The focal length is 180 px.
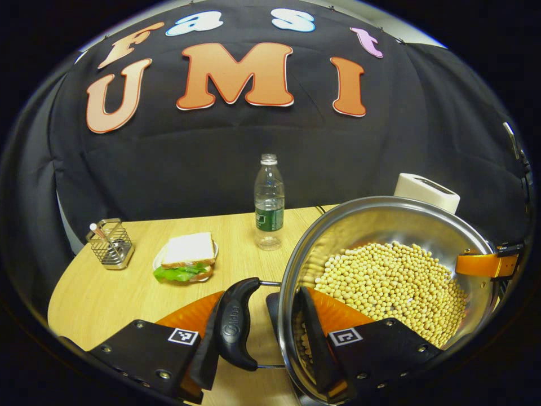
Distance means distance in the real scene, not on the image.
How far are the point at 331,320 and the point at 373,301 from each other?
3.89 inches

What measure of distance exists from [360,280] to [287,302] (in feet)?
0.358

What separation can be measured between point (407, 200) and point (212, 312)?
248 mm

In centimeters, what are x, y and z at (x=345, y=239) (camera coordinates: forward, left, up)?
(19.4, -8.8, -4.8)

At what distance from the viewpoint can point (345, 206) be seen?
0.181m

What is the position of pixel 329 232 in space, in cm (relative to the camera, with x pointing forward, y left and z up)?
(17.1, -5.9, -3.3)

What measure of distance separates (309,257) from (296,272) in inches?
1.65

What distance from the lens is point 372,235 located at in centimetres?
20.5

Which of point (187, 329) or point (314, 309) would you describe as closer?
point (187, 329)

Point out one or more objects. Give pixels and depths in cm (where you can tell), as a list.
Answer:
- bottle [269, 203]
- sandwich [187, 258]
- wire holder [109, 244]
- soybeans [392, 287]: 14.8 cm
- black side handle [234, 330]: 7.8 cm

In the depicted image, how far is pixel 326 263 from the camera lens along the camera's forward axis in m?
0.183

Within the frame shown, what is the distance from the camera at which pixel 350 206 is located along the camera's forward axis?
182mm

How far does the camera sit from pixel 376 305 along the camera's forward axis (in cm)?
13.4

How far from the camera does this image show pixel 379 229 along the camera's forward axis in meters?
0.202

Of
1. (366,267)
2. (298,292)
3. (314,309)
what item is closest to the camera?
(314,309)

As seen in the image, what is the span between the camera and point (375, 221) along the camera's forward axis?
7.69 inches

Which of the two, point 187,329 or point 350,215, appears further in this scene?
point 350,215

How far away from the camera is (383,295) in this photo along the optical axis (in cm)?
14.2
